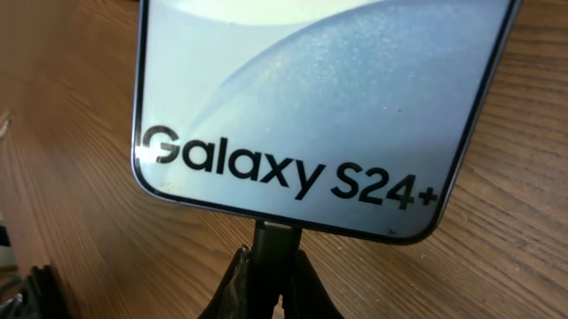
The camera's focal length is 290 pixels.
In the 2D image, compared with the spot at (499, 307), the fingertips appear higher.
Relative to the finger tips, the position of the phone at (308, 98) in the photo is higher.
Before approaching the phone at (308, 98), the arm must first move 0.6 centimetres to the right and 5.6 centimetres up.
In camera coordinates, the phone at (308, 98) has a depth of 6.4 centimetres.
